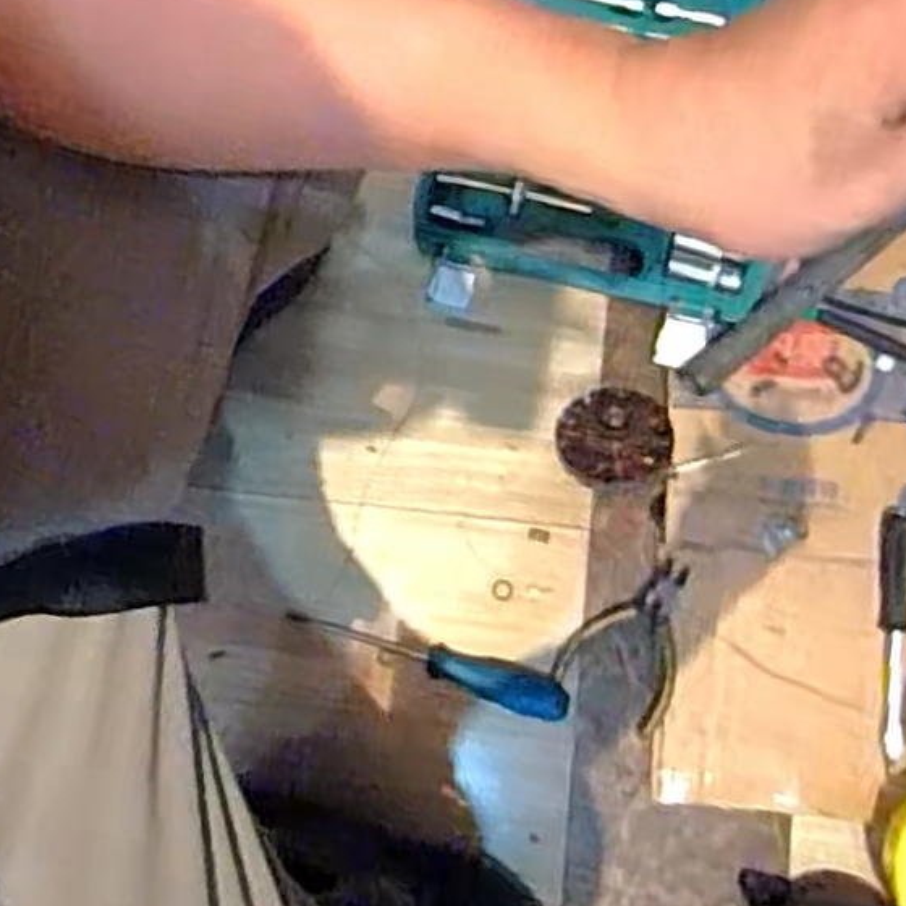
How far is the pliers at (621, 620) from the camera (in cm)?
74.5
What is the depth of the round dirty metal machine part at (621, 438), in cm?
76.2
